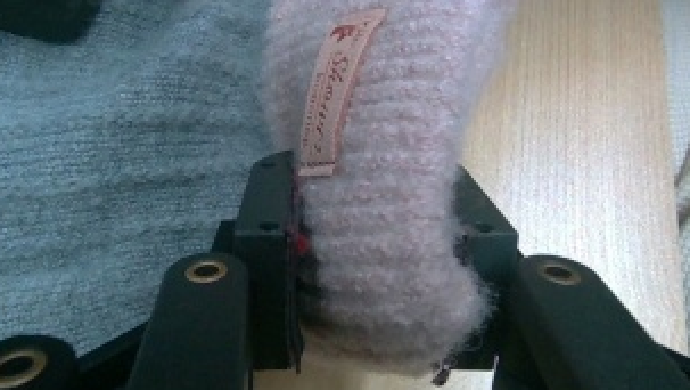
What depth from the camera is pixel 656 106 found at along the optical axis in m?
0.181

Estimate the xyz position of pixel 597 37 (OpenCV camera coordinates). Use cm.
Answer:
(9.7, -6.1, 19.5)

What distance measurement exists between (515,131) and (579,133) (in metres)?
0.021

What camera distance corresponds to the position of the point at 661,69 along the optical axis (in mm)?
188

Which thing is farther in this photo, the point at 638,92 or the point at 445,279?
the point at 638,92

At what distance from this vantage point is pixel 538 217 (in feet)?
0.538

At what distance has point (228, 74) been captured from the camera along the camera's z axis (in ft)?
0.438

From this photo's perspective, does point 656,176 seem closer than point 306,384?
No

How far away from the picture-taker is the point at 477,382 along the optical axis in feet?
0.471

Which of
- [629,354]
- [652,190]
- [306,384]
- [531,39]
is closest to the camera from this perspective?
[629,354]

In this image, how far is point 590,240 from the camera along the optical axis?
160 mm

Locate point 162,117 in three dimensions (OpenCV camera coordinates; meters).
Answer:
(-0.049, -0.021, 0.127)

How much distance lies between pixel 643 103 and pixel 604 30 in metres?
0.035

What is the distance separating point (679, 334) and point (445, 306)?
0.361 ft

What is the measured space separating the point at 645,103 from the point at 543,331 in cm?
15.0

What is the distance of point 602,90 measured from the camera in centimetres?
18.5

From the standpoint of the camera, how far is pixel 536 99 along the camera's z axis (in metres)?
0.184

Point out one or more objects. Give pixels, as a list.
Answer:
- grey knitted glove (51, 144)
- small sewn label (340, 94)
